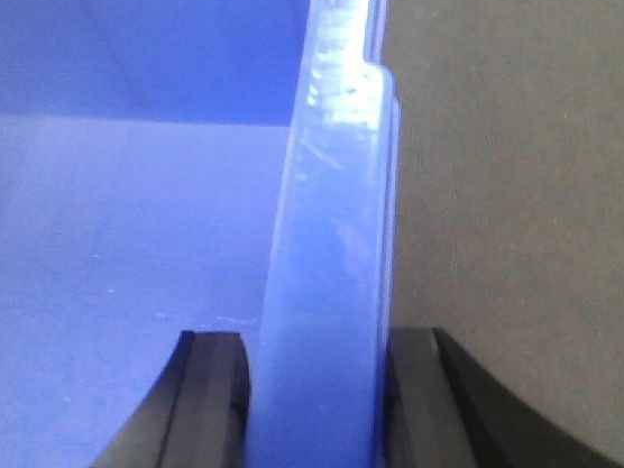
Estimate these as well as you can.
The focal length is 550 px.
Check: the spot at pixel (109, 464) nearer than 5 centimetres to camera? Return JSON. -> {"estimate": false}
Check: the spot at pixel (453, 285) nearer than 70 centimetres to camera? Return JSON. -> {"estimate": true}
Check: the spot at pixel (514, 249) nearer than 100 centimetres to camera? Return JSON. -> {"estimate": true}
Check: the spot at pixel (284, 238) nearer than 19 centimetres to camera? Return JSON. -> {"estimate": true}
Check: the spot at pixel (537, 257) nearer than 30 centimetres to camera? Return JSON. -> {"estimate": false}
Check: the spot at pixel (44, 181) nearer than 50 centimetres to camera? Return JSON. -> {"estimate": true}
